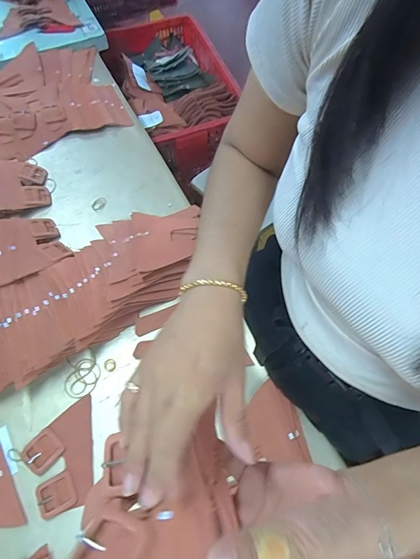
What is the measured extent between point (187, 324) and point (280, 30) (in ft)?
0.71

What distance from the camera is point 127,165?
776mm

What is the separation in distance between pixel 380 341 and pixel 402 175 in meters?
0.11

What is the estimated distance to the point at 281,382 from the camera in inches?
18.10

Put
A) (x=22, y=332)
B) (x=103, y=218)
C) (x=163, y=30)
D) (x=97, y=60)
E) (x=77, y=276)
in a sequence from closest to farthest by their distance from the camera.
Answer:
(x=22, y=332) → (x=77, y=276) → (x=103, y=218) → (x=97, y=60) → (x=163, y=30)

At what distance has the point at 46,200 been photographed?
2.387ft

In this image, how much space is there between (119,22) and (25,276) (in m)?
1.49

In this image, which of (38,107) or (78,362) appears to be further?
(38,107)

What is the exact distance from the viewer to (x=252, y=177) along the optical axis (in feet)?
1.19

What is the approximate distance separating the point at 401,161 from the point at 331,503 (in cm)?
21.5

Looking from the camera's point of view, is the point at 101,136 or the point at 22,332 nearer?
the point at 22,332

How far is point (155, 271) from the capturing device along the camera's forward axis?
1.994 feet

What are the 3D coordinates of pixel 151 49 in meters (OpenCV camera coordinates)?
(-0.222, -0.880, 1.333)

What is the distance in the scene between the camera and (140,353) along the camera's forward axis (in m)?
0.59

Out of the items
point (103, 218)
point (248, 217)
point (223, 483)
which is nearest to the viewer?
point (223, 483)

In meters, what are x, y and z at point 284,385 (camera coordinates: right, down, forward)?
(0.095, 0.137, 0.459)

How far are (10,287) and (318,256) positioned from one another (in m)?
0.53

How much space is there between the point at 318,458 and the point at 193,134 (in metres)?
0.92

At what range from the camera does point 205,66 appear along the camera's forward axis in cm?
127.7

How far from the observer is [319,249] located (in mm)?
254

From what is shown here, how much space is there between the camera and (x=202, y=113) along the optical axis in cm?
114.4

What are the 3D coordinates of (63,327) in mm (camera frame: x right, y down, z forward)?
(-231, 75, 559)

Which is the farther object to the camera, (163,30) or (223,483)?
(163,30)
